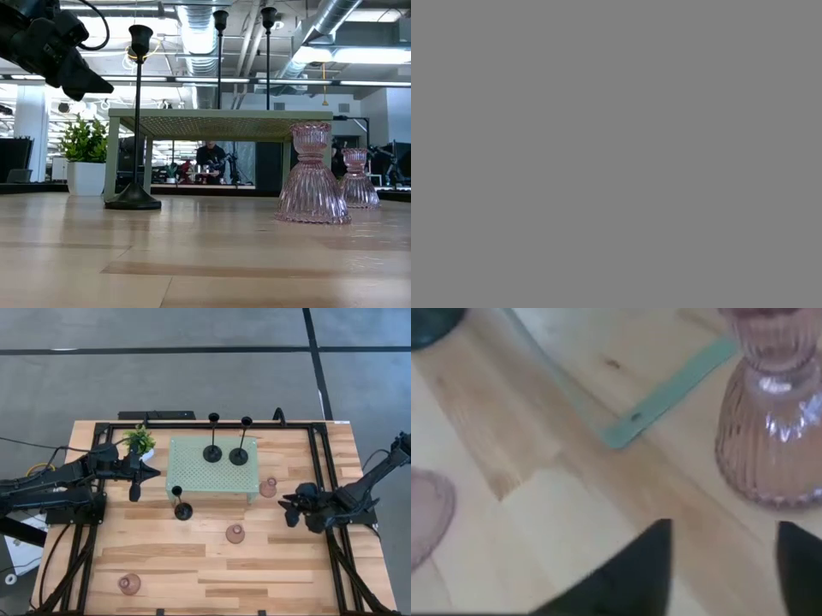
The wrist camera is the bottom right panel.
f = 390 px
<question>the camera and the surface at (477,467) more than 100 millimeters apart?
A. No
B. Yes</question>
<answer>B</answer>
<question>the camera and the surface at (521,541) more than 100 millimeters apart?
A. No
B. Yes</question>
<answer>B</answer>
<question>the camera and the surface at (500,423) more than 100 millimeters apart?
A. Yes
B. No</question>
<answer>A</answer>
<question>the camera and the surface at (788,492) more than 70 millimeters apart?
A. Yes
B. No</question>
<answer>A</answer>
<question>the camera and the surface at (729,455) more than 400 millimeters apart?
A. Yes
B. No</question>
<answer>B</answer>
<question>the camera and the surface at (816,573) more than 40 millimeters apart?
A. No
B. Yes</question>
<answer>B</answer>
